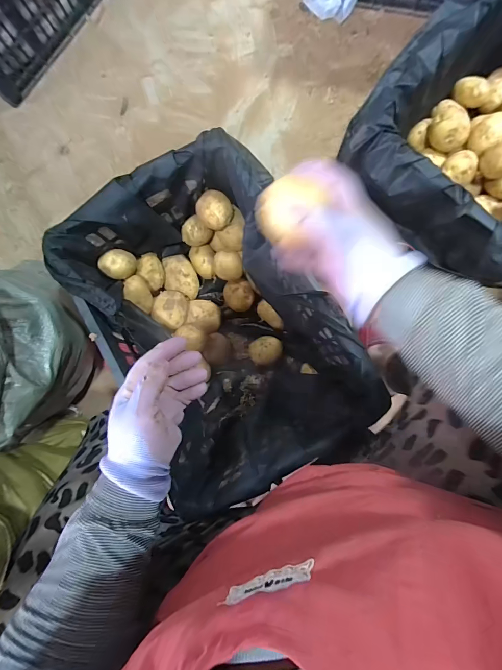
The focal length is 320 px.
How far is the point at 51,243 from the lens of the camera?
1.637 ft

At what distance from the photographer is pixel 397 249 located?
27.3 cm

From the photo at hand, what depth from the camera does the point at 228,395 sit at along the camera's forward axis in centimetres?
72.8

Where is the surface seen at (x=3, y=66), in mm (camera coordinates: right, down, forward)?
(-605, -657, 778)

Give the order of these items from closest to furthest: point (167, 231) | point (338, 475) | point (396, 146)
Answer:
point (338, 475), point (396, 146), point (167, 231)

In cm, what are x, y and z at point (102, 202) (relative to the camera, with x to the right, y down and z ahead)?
(-23.6, -20.9, 50.4)

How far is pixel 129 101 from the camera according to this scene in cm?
80.9

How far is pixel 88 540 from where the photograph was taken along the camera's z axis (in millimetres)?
290

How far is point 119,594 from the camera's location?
0.30 m

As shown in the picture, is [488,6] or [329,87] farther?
[329,87]

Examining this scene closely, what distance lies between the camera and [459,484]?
12.19 inches

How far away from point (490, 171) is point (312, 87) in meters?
0.46

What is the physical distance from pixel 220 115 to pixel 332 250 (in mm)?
711

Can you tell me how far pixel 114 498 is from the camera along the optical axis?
11.77 inches

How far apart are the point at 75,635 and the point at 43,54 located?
1.19m

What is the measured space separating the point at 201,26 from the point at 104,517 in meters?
1.10

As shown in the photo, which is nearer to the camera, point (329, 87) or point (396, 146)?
point (396, 146)

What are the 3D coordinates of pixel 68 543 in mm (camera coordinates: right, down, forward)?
(-172, 196, 299)

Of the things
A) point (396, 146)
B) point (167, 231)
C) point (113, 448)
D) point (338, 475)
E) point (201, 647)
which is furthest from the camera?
point (167, 231)

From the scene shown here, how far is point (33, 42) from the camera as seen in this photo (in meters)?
0.79

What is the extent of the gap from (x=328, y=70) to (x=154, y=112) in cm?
44.2

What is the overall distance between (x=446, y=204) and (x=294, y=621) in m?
0.53

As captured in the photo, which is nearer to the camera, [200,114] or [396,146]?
[396,146]
